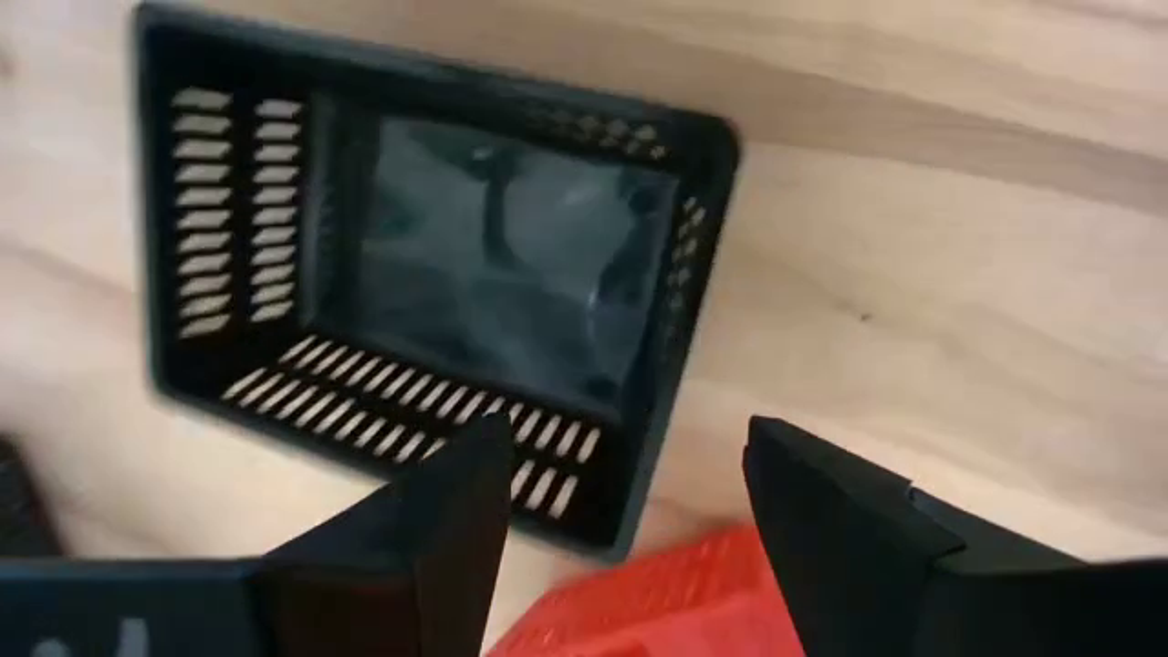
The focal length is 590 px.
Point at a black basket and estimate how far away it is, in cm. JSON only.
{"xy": [435, 225], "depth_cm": 20.3}
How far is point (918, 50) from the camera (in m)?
0.156
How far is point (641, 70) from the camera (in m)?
0.174
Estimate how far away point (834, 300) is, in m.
0.177
